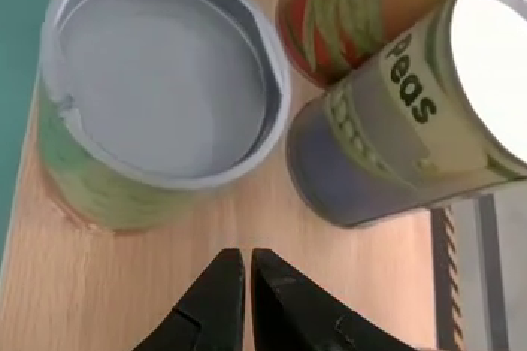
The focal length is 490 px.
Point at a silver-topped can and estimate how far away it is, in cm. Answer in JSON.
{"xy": [469, 112], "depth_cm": 13.9}
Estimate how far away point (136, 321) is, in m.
0.19
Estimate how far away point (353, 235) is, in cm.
23.0
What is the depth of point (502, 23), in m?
0.15
